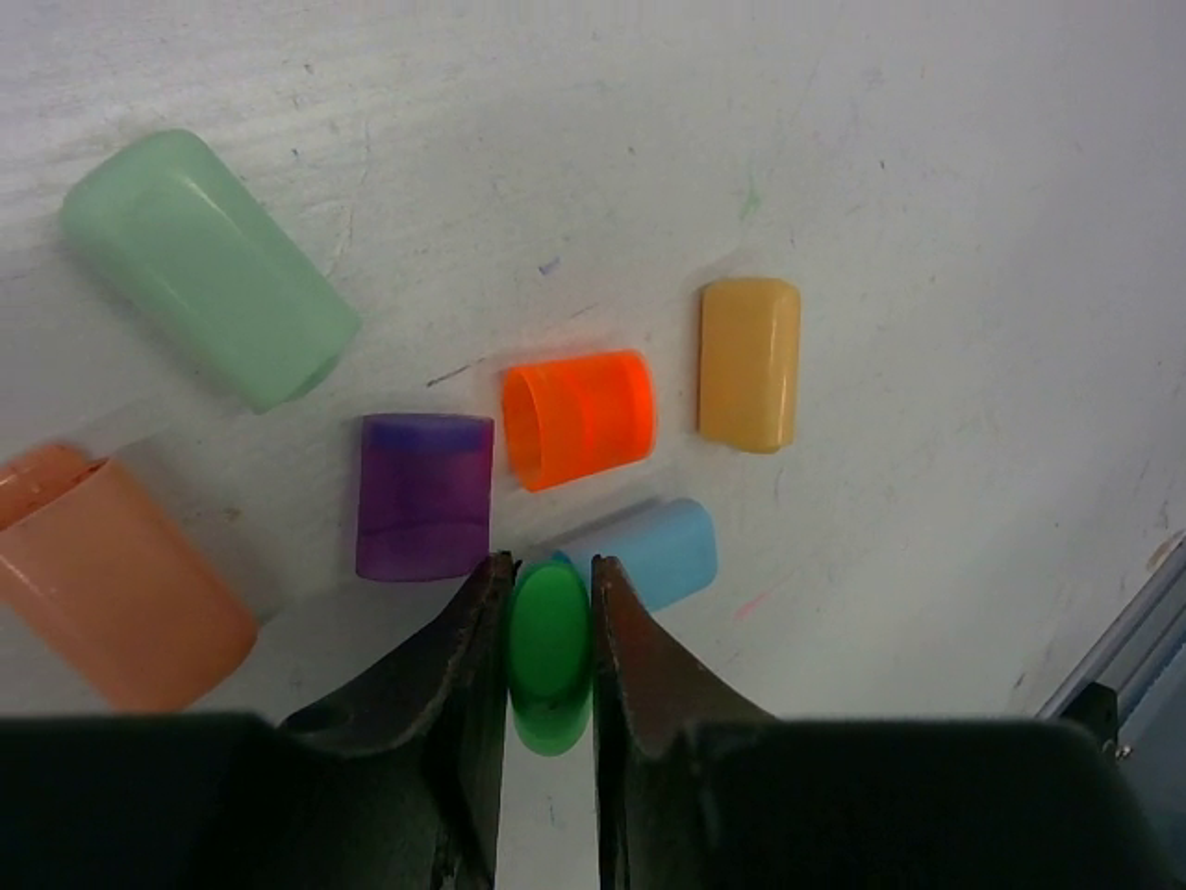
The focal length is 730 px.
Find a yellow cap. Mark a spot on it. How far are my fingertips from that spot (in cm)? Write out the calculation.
Where the fingertips would meet: pixel (564, 570), depth ~ 14.8 cm
Yellow cap: pixel (751, 364), depth ~ 17.4 cm
Ahead = object depth - fingertip depth = 17.4 - 14.8 = 2.6 cm
Right of the fingertips ~ 4.3 cm
Down from the fingertips ~ -4.5 cm
Straight-line distance = sqrt(ahead**2 + right**2 + down**2) = sqrt(2.6**2 + 4.3**2 + (-4.5)**2) = 6.7 cm
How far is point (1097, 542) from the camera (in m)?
0.350
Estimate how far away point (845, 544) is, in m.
0.234
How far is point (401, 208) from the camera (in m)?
0.137
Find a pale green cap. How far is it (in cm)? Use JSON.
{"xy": [208, 267], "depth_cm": 10.7}
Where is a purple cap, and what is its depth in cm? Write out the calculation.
Position in the image: (425, 495)
Edges: (421, 581), (427, 414)
Size in the image = sqrt((427 - 421)**2 + (581 - 414)**2) = 167 px
True size ~ 3.2 cm
Distance from the camera = focal length * true size / size in the image = 730 * 3.2 / 167 = 14.0 cm
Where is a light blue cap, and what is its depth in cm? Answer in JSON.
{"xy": [653, 551], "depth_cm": 16.7}
